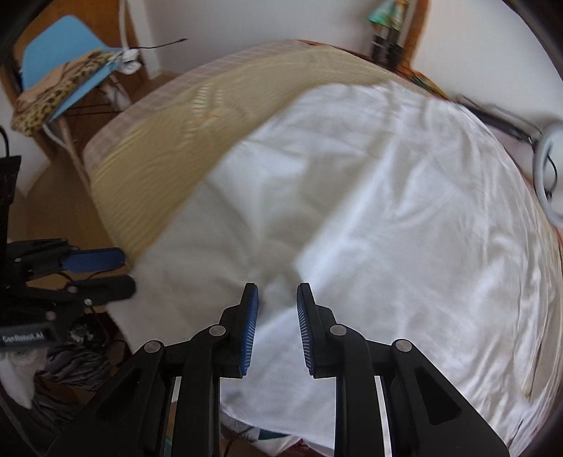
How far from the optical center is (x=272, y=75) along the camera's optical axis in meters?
0.275

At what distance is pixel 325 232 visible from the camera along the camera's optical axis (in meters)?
0.145

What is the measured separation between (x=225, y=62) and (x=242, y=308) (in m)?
0.440

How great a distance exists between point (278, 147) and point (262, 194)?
0.053m

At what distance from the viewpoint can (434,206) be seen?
159 mm

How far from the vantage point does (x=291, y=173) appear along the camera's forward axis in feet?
0.554

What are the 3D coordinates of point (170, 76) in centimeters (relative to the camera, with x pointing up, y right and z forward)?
(99.0, -68.6, 95.8)

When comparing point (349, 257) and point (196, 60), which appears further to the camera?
point (196, 60)

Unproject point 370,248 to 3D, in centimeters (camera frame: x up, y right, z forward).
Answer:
(-1.1, 6.6, 14.5)

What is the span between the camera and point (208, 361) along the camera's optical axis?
0.061 meters

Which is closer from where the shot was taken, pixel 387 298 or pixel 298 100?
pixel 387 298

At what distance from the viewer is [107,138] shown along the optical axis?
241 millimetres

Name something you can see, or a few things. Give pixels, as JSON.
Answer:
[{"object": "small label", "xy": [24, 338]}]

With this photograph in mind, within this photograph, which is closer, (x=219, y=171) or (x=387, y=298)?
(x=387, y=298)

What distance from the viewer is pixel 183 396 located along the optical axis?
0.149 feet

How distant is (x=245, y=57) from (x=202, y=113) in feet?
0.776

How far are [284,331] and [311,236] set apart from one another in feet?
0.212

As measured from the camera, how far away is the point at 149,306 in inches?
5.10
